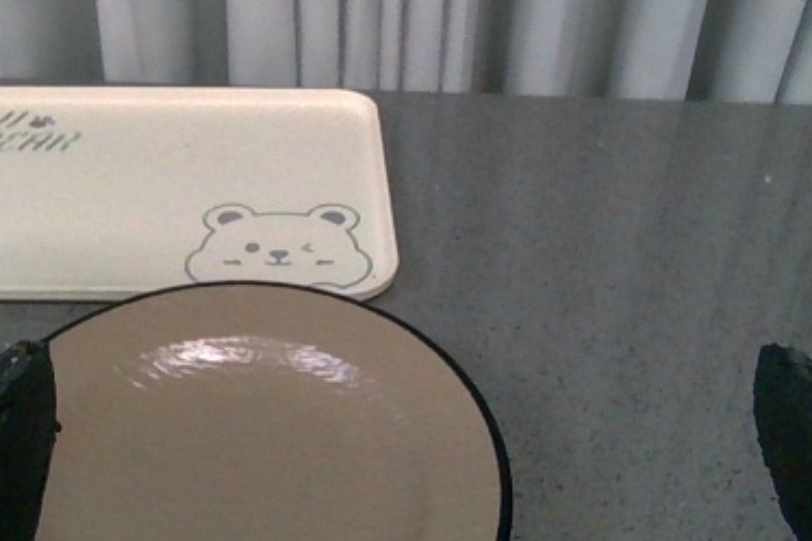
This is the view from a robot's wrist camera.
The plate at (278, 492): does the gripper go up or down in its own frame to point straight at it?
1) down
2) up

1) down

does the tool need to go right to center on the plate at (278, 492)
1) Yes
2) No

2) No

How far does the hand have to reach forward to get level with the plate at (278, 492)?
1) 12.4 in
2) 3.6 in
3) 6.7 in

3) 6.7 in

